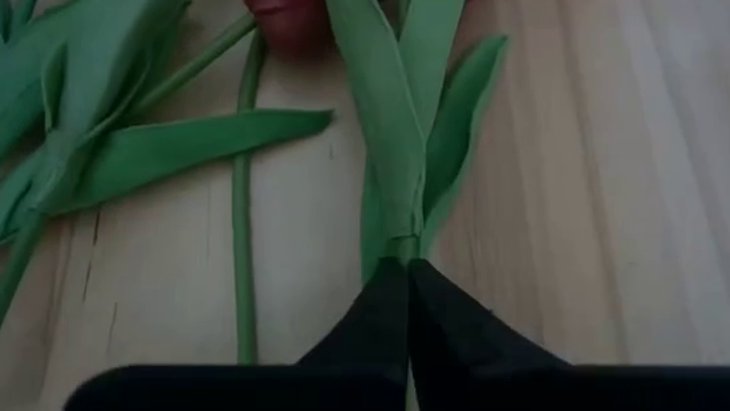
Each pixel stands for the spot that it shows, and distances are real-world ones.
The vector from point (300, 80) to point (724, 113) has a length of 143 millimeters.
The camera's distance to point (300, 80) comes out to 141 millimeters.
With point (648, 313) set to zero depth, point (660, 64) sits at 21 millimeters.
Of point (27, 253) and point (576, 31), the one farther from the camera is point (576, 31).
The camera sees point (325, 138) at a depth of 136 millimeters.
From the viewpoint of this photo, point (724, 113) is 145 millimeters away.
Measured in 3D, the distance from point (325, 138) to point (576, 31) is 97 millimeters.
